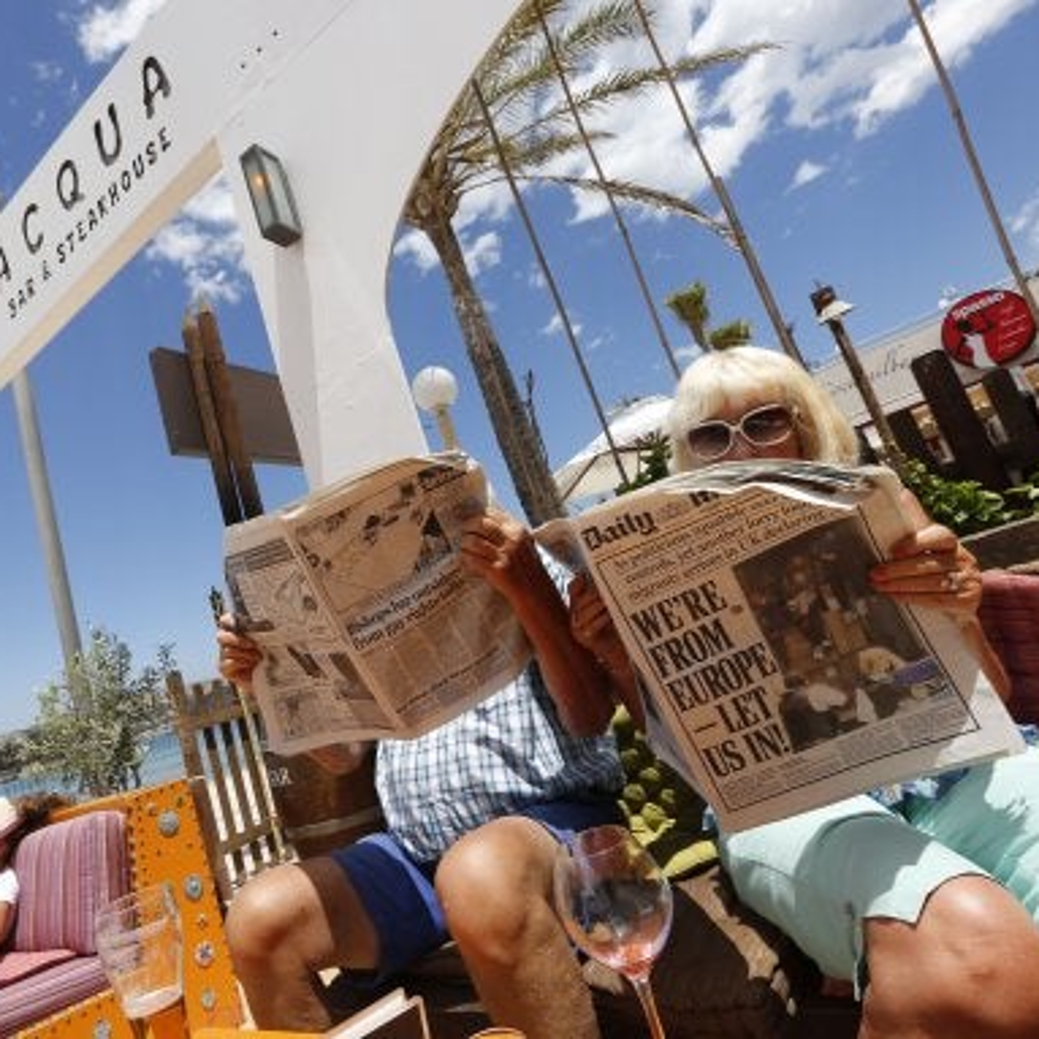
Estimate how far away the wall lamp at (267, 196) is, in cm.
231.2
